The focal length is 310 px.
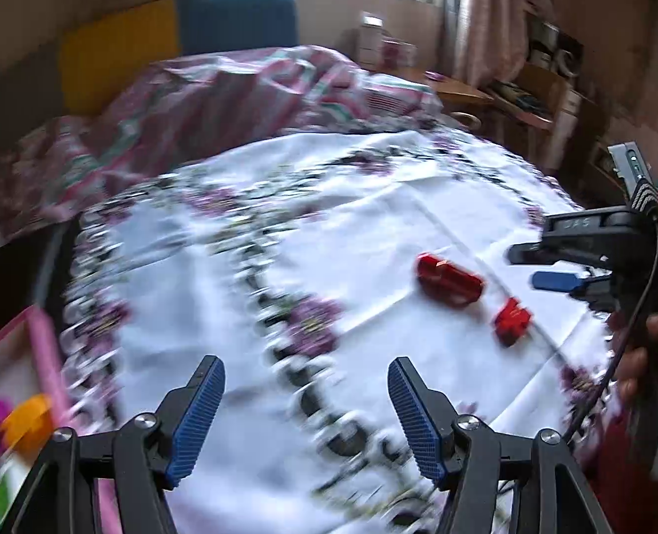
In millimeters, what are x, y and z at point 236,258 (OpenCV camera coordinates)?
(-92, -9, 295)

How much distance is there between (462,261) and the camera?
1.041 feet

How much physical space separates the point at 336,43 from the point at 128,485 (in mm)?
1461

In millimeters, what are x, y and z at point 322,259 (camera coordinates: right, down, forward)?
(-6, -8, 304)

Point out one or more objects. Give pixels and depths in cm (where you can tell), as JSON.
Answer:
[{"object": "pink-rimmed box", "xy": [44, 344]}, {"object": "desk", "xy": [452, 88], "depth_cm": 93.9}, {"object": "red metal cylinder", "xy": [448, 279], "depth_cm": 27.6}, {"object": "striped pink blanket", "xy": [234, 81], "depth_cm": 49.3}]

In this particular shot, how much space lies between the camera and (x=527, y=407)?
197 millimetres

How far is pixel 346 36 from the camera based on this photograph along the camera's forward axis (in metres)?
1.067

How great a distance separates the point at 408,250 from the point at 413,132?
344mm

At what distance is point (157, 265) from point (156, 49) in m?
0.777

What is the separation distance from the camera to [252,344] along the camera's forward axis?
23.1 cm

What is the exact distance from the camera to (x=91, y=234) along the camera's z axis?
0.303 metres

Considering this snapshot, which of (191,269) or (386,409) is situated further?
(191,269)

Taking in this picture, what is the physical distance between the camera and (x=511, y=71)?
121.2 cm

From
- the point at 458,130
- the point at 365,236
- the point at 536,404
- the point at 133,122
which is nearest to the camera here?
the point at 536,404

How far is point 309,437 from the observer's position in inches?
7.18

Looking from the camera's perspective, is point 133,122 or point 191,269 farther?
point 133,122

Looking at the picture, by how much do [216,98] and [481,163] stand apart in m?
0.529

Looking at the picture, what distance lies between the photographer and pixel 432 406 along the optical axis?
83 millimetres
